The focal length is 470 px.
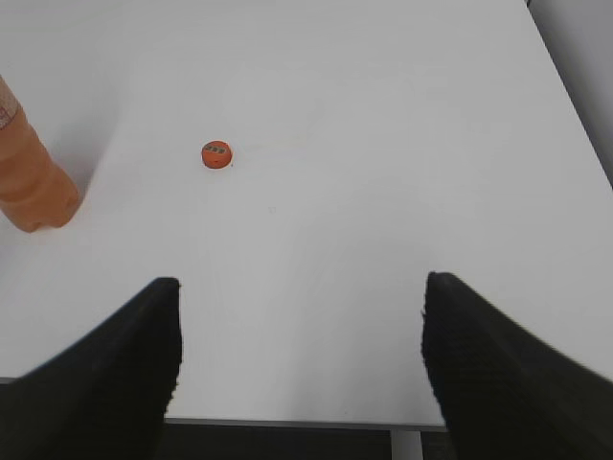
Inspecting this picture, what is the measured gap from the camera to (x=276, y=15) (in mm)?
652

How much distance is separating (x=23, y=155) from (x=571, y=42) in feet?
1.960

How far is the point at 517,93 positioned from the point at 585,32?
0.104 metres

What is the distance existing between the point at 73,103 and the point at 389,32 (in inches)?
15.84

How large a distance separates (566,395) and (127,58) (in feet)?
2.104

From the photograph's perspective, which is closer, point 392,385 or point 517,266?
point 392,385

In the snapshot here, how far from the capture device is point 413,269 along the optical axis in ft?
1.314

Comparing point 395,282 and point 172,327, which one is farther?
point 395,282

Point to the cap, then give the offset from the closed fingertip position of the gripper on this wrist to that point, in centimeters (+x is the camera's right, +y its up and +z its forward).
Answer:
[217, 152], offset (-9.0, 8.7, 35.1)

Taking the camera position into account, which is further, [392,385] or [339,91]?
[339,91]

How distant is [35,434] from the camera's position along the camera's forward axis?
0.061m

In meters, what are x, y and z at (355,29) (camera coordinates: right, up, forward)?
(0.063, 0.245, 0.626)

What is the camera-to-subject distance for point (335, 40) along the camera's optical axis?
610 millimetres

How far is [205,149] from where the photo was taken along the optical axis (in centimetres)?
47.4

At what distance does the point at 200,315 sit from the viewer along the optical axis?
384 mm

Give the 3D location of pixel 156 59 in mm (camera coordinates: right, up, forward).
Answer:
(-194, 196, 603)

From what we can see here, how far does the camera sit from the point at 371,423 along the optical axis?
0.331 m

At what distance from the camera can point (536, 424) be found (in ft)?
0.221
